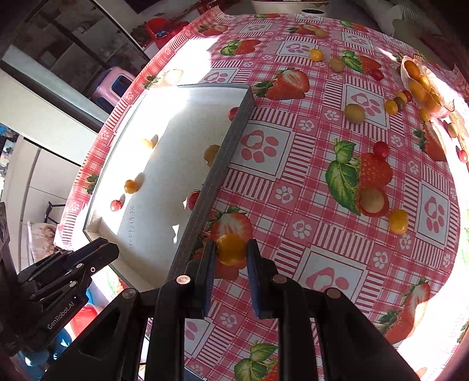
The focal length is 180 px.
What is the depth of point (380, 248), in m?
0.134
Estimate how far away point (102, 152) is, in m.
0.279
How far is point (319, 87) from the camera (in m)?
0.202
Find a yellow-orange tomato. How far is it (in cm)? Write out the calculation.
Location: (230, 245)
Opposite edges: (230, 234), (233, 265)
Size in the image = √((233 - 230)² + (265 - 234)²) = 31 px
Real size ≈ 2.1 cm
Depth = focal length × real size / size in the image = 180 × 2.1 / 31 = 12.2 cm
